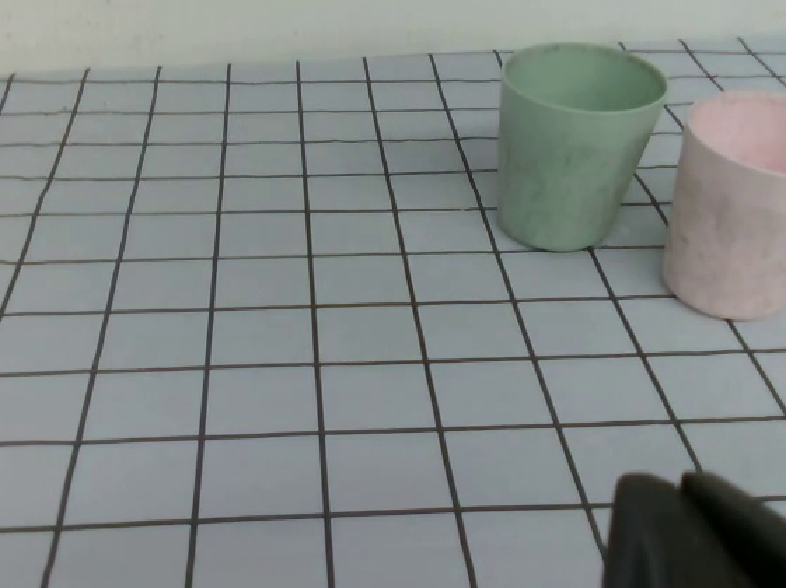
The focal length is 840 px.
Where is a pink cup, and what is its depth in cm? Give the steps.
Location: (737, 207)
Endpoints: (724, 94), (724, 318)
Size in pixels = 318 - 94 = 224 px
Actual size ≈ 9.6 cm
Depth = focal length × actual size / size in pixels = 840 × 9.6 / 224 = 36.0 cm
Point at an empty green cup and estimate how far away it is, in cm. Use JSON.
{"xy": [576, 142], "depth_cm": 35.8}
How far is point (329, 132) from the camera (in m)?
0.480
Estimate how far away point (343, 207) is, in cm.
42.4
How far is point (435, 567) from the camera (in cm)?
27.4
